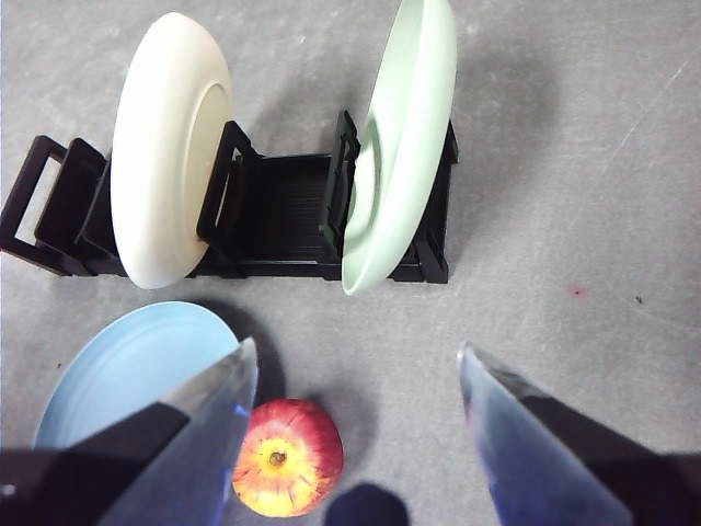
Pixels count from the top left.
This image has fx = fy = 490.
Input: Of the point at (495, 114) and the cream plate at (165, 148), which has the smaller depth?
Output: the cream plate at (165, 148)
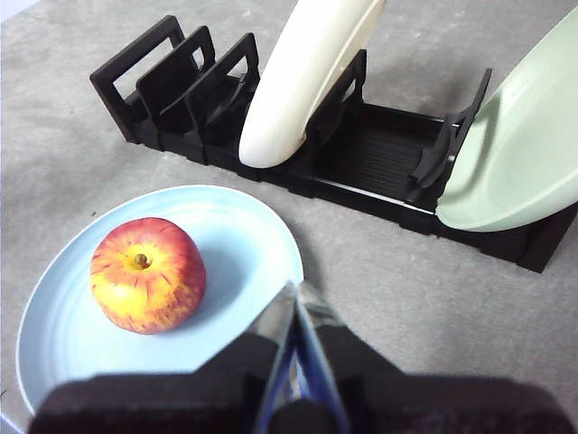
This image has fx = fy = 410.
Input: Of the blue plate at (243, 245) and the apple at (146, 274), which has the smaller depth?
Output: the apple
